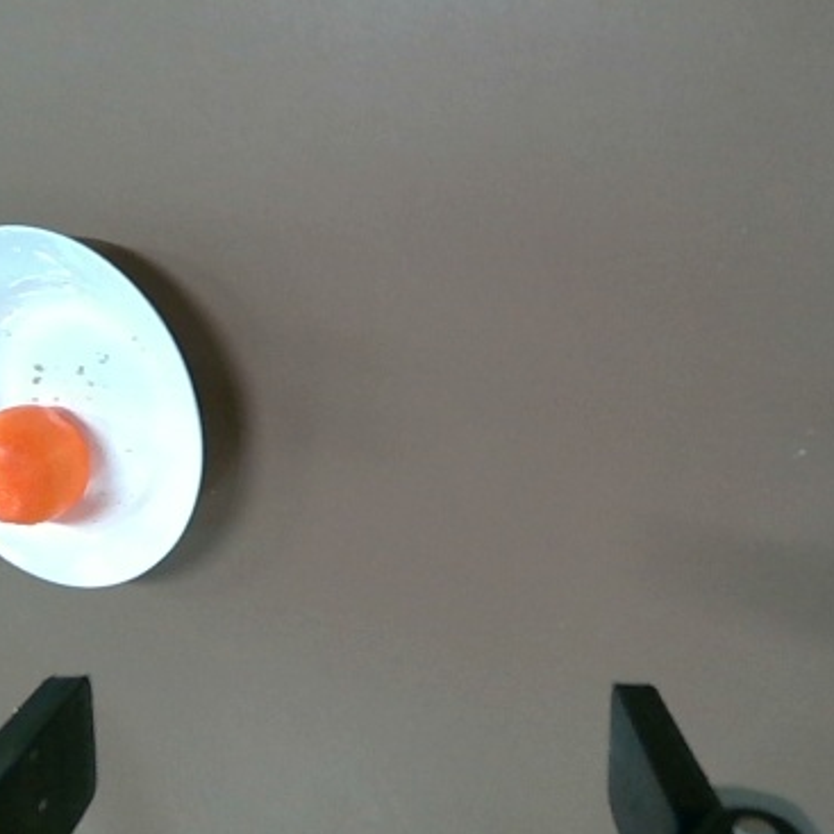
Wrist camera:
(1) In 3D, how far are the fingertips from the orange? Use mm. No need to be exact. Tell me briefly.
Solution: About 403 millimetres.
